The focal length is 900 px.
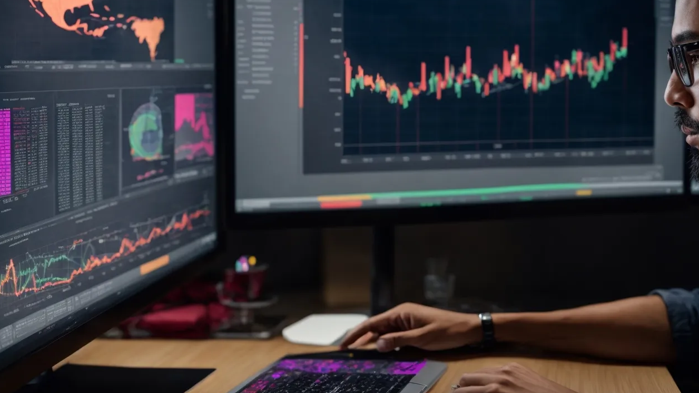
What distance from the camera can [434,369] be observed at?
1167mm

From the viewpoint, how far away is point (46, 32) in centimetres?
97

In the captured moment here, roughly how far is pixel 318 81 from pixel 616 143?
52 centimetres

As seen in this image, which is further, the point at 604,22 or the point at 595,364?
the point at 604,22

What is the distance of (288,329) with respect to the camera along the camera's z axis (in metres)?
1.40

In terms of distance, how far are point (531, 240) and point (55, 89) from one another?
100 cm

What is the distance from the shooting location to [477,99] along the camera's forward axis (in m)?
1.43

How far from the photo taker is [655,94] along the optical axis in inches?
58.5

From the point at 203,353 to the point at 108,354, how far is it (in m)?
0.13

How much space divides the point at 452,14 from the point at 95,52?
0.59 m

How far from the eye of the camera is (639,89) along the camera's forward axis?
4.86ft

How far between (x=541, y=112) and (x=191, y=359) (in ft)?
2.19

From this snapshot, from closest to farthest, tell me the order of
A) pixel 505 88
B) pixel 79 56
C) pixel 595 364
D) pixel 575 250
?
pixel 79 56, pixel 595 364, pixel 505 88, pixel 575 250

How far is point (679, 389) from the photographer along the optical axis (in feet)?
3.86

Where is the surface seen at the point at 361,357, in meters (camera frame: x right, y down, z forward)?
(0.02, 0.22, 1.23)

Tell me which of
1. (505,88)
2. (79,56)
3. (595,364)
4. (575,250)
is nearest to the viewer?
(79,56)

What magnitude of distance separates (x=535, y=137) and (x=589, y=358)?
0.39 meters

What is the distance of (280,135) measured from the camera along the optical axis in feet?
4.50

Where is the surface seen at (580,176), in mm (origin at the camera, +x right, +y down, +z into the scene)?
(385, -33, 1481)

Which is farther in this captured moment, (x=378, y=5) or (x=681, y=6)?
(x=378, y=5)

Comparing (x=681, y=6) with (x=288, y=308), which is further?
(x=288, y=308)

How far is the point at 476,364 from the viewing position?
121cm

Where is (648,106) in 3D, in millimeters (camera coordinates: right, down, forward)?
(505, -152, 1489)
